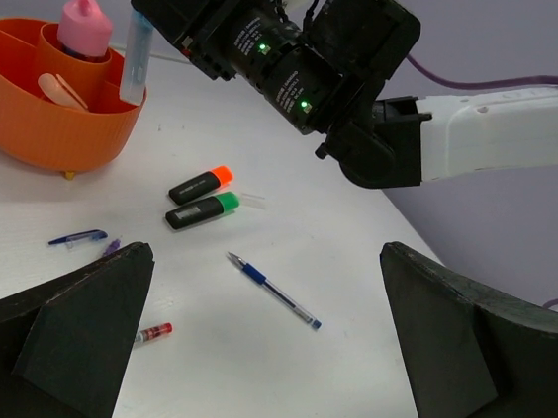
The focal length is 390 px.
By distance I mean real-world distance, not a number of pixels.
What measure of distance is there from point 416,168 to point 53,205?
0.33m

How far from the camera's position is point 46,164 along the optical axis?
0.37 metres

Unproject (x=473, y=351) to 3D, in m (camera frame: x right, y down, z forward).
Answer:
(0.041, 0.030, 0.080)

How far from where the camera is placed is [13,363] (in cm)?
7.5

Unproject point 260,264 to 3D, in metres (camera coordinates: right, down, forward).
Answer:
(-0.022, 0.067, 0.472)

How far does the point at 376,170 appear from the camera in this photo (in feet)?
1.00

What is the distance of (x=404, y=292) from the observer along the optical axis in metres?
0.12

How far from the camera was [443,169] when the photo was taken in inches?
12.22

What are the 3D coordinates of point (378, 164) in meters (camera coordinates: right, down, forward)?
(0.078, -0.035, 0.302)

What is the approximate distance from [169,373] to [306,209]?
34.7cm

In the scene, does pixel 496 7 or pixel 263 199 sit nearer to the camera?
pixel 263 199

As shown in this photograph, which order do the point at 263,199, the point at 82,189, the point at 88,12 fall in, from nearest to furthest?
the point at 88,12 < the point at 82,189 < the point at 263,199

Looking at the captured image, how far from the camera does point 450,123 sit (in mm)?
294

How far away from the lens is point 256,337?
1.301 feet

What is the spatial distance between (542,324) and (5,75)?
45.6cm

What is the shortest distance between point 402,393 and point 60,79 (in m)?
0.49

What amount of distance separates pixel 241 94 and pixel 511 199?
55.2 cm

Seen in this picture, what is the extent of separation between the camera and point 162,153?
1.672 feet

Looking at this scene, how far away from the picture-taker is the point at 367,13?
26.8 cm

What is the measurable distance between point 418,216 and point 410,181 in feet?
1.84

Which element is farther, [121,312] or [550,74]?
[550,74]

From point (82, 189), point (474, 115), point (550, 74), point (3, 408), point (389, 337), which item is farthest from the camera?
point (550, 74)

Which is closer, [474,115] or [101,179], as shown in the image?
[474,115]
